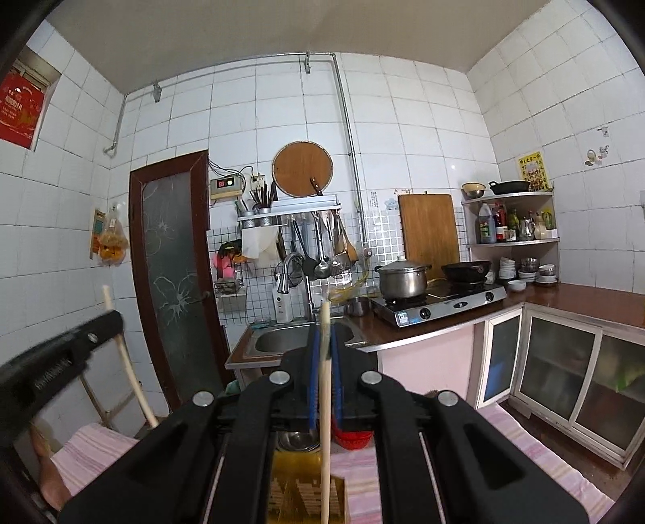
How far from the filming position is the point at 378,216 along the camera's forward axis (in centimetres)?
151.0

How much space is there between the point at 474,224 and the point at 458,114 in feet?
3.165

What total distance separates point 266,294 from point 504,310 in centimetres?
135.1

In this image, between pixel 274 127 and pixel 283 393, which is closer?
pixel 283 393

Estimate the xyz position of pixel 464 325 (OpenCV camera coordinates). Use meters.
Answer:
(0.646, 0.280, 0.984)

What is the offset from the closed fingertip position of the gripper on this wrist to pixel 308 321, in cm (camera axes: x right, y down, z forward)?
(-8.7, 28.4, 124.0)

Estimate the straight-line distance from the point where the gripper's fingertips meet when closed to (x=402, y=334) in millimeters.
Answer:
963

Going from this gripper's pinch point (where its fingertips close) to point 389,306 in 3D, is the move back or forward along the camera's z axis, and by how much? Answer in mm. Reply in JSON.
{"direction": "forward", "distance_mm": 1032}

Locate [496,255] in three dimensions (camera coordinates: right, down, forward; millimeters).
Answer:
(1332, -72, 1586)

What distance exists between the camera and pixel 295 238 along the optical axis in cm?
140.2

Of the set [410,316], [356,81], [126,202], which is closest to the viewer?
[410,316]

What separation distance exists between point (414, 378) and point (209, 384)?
133.8 centimetres

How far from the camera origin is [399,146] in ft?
4.999

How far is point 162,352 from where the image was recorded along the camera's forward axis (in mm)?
1411

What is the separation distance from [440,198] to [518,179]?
79.0cm

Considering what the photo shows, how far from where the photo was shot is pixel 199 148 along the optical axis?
1368 millimetres

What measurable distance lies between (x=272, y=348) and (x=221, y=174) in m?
1.082

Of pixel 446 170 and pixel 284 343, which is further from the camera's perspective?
pixel 446 170

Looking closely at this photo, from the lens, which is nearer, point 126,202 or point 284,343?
point 284,343

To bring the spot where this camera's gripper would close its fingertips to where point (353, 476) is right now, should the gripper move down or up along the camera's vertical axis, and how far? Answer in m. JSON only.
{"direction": "down", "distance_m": 0.331}

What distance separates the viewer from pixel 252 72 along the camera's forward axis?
1372 millimetres

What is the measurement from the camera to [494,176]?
5.371ft

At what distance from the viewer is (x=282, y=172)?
1.419 m

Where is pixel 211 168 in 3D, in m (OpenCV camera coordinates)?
(-0.711, -0.611, 1.385)

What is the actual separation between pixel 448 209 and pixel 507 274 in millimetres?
650

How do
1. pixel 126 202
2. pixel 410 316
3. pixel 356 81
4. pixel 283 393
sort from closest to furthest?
pixel 283 393 → pixel 410 316 → pixel 126 202 → pixel 356 81

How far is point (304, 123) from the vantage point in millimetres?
1442
